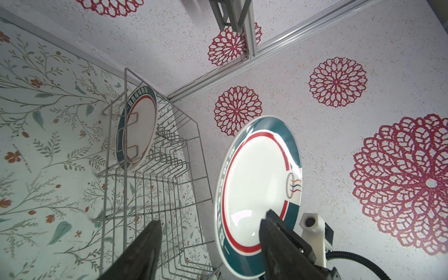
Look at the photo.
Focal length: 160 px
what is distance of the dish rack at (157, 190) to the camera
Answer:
About 46.9 cm.
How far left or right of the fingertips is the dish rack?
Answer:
Left by 15.3 cm.
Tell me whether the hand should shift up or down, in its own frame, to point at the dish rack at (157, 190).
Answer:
Down.
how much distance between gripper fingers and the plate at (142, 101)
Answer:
About 34.2 cm.
